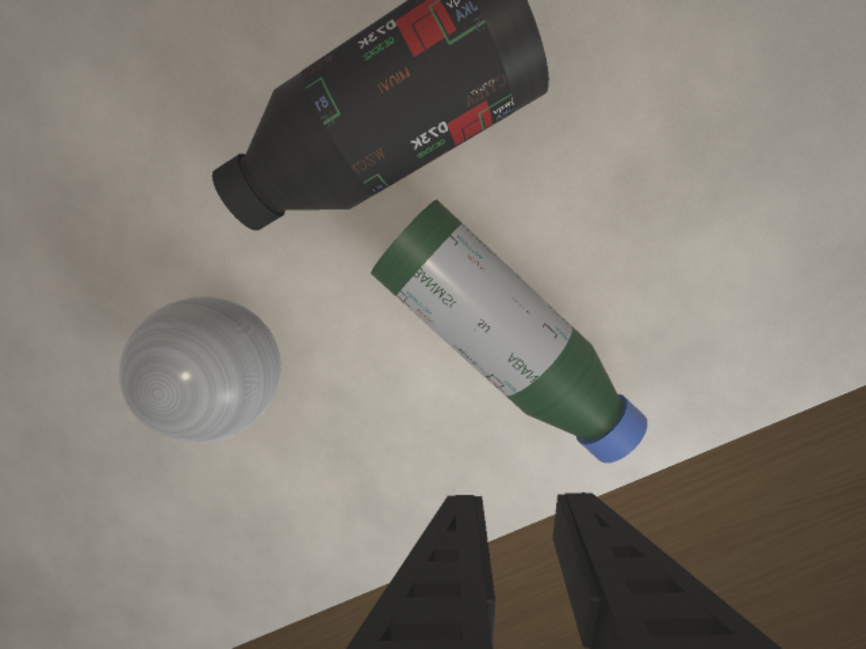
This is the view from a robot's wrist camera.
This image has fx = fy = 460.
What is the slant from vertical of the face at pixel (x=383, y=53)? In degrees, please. 72 deg
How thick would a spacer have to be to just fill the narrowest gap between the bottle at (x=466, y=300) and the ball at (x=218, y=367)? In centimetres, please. 5.6 centimeters
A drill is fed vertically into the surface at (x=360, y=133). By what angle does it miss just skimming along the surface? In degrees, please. 68 deg
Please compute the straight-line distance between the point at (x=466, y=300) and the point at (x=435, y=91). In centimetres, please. 7.8 centimeters
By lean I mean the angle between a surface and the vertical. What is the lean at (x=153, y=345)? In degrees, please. 54 deg
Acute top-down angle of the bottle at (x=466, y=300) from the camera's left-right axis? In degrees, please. 42 deg
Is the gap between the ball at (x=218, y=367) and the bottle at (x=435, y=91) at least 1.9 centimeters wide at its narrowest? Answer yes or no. yes
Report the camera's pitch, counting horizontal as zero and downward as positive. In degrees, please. 77 deg
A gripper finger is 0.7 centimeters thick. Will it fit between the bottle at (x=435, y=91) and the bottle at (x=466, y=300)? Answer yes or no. yes
